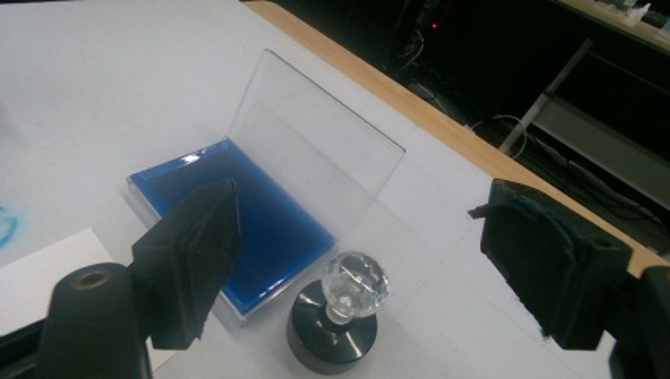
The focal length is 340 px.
<question>Ignore everything else; how wide is the crystal trophy, in mm? Just the number.</question>
<answer>49</answer>
